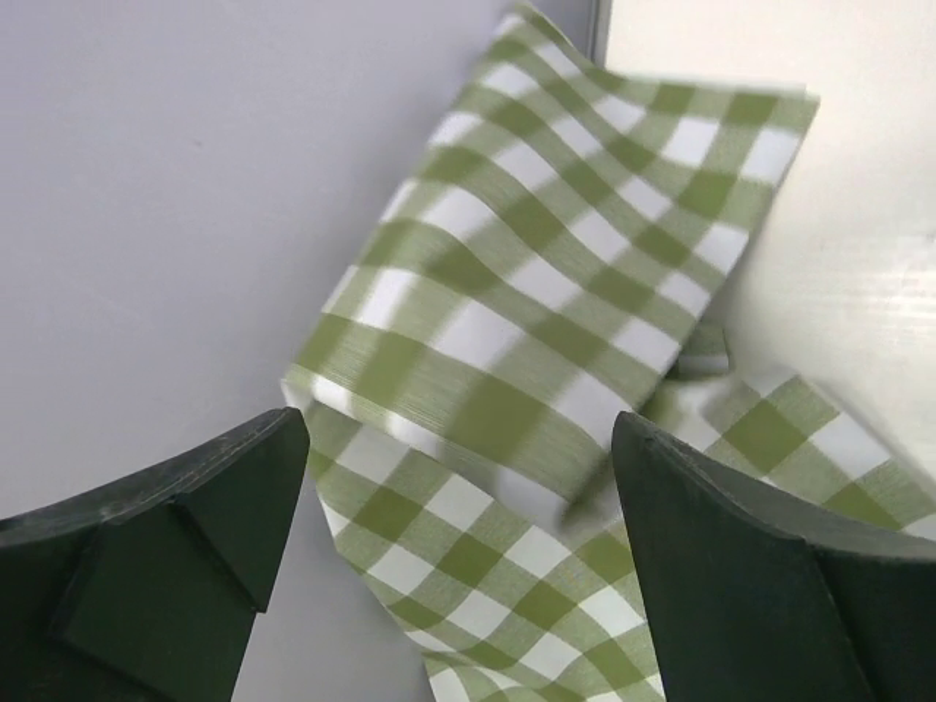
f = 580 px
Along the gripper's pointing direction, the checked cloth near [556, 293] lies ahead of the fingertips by 4.1 inches.
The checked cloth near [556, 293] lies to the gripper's right.
